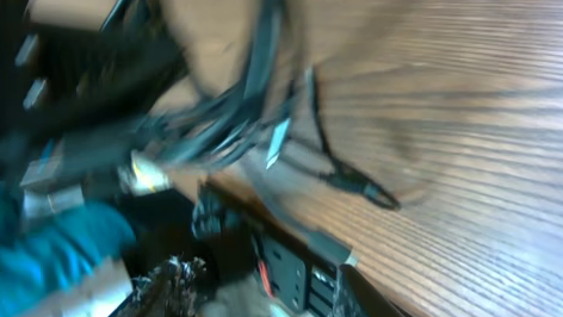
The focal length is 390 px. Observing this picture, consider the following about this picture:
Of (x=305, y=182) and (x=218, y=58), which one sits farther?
(x=218, y=58)

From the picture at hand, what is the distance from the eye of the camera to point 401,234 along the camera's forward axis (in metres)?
0.327

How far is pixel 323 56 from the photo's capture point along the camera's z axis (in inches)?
13.97

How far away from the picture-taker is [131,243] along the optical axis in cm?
38.5

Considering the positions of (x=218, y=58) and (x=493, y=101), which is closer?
(x=493, y=101)

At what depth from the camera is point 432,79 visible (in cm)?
27.8

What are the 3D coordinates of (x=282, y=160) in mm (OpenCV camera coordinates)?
(0, 2, 435)

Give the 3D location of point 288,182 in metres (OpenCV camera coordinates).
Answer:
(0.007, 0.027, 0.435)

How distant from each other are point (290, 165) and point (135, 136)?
10.82 inches

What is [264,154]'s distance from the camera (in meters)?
0.460

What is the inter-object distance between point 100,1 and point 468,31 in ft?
2.568

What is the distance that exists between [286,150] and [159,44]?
27.2 cm

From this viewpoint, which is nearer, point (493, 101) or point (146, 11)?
point (146, 11)

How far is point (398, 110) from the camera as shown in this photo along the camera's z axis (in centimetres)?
30.4

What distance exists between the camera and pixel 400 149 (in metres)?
0.311

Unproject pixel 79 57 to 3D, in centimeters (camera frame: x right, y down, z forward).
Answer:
(-8.6, -4.3, 15.9)

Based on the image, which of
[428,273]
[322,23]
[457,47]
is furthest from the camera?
[322,23]

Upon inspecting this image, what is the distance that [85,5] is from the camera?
0.776 meters

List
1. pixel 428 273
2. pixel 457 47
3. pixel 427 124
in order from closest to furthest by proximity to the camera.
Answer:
pixel 457 47 → pixel 427 124 → pixel 428 273

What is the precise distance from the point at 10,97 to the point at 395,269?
1.004 feet

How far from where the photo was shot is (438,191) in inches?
11.52

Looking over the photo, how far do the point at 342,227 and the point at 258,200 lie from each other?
142mm

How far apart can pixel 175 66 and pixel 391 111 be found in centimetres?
19.7
